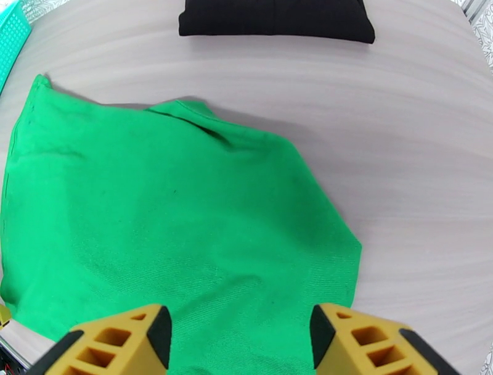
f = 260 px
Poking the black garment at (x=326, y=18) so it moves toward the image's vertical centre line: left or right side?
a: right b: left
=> a
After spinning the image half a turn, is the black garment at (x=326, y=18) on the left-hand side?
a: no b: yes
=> b
